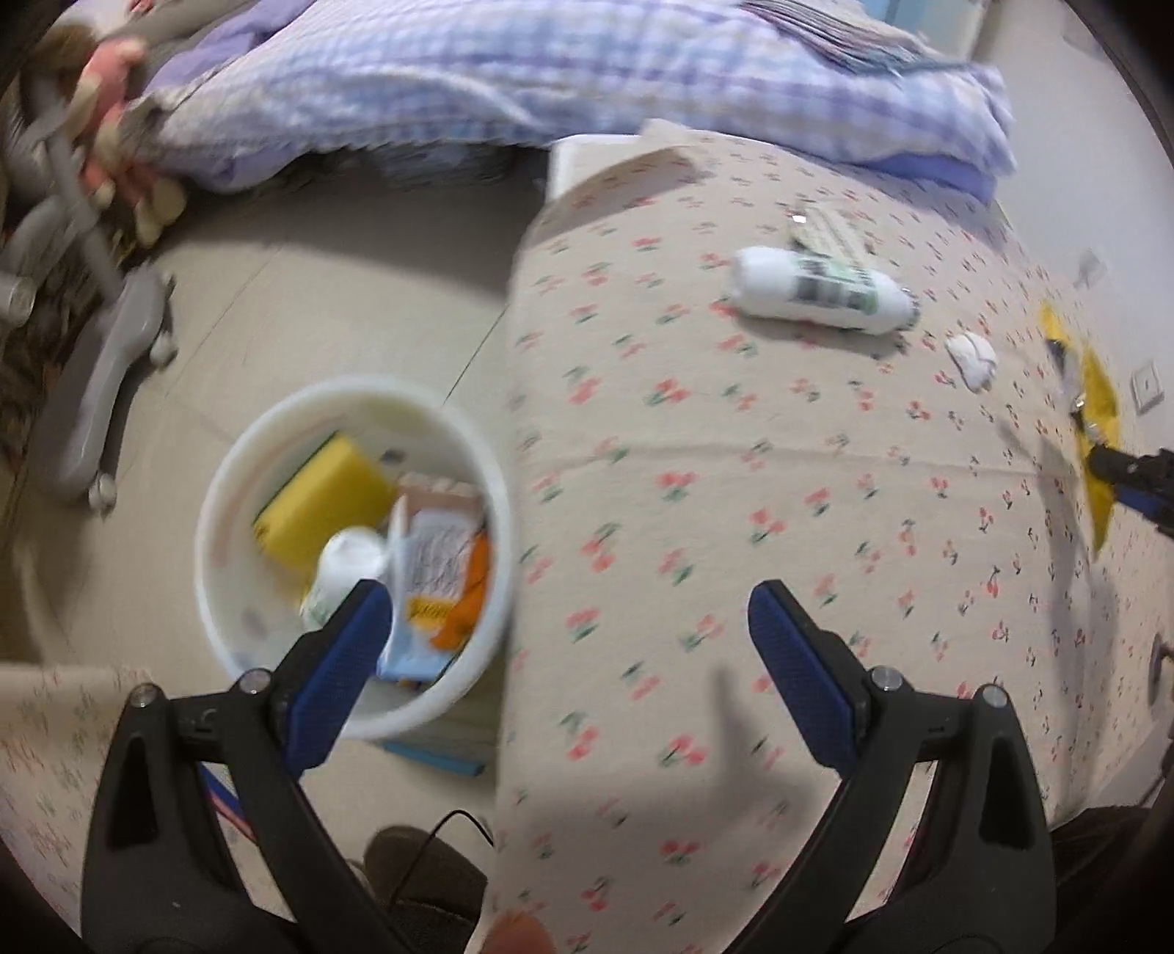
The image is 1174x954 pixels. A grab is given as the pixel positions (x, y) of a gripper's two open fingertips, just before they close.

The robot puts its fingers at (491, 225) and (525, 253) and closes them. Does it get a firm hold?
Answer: No

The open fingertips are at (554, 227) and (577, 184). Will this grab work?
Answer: No

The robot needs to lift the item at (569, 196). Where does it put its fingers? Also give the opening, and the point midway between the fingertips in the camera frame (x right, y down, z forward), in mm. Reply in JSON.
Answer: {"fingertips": [[554, 192], [594, 216]], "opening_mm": 46, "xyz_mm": [3, -176, 271]}

